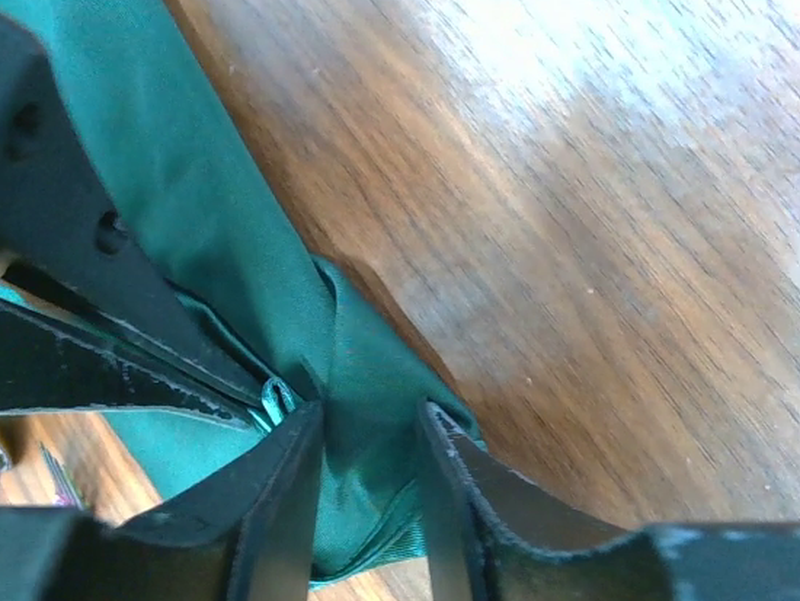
In the gripper's forward direction, the gap from the tips to the cloth @ 184,182 measures 6.5 centimeters.
For the fingers to line up with the cloth @ 184,182, the hand should shift 5.5 centimeters left.
